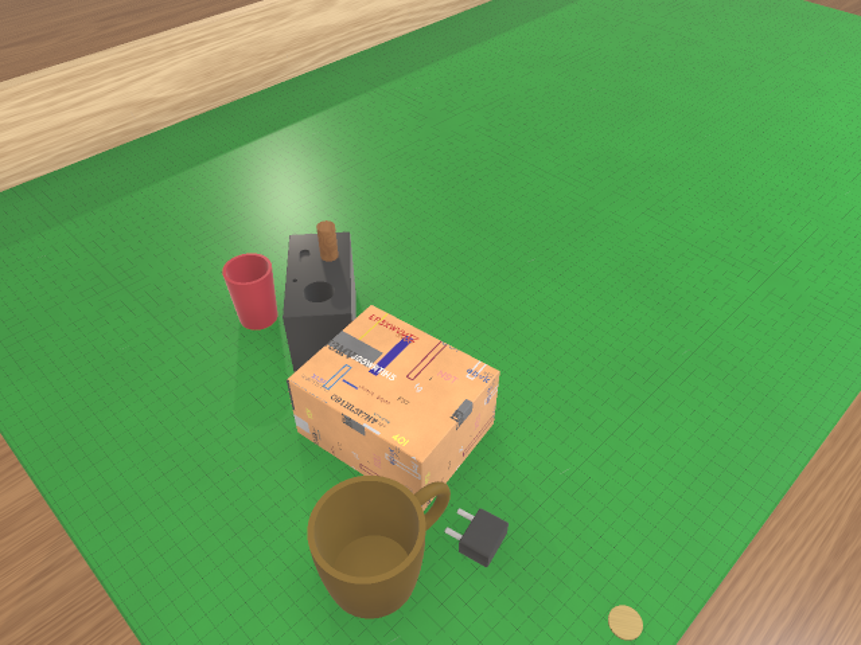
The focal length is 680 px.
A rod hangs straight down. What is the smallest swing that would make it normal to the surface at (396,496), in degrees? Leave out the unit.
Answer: 87
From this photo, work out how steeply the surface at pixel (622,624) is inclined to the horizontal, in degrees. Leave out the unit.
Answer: 0
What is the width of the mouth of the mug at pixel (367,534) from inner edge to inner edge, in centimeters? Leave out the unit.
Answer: 7
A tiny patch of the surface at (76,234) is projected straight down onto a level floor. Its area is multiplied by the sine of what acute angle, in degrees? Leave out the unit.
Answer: 90
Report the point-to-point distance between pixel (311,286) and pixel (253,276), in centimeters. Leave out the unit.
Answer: 9
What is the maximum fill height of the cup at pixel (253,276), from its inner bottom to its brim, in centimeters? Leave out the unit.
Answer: 6
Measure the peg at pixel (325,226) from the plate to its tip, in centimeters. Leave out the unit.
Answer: 4
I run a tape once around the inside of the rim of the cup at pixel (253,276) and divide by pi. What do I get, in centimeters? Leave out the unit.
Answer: 4
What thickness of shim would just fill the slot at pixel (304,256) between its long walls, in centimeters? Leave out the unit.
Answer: 1
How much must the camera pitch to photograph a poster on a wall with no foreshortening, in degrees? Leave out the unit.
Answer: 45
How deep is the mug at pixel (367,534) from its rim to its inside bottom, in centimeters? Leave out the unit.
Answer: 7
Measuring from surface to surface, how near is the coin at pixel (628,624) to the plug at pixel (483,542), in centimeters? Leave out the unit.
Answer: 9
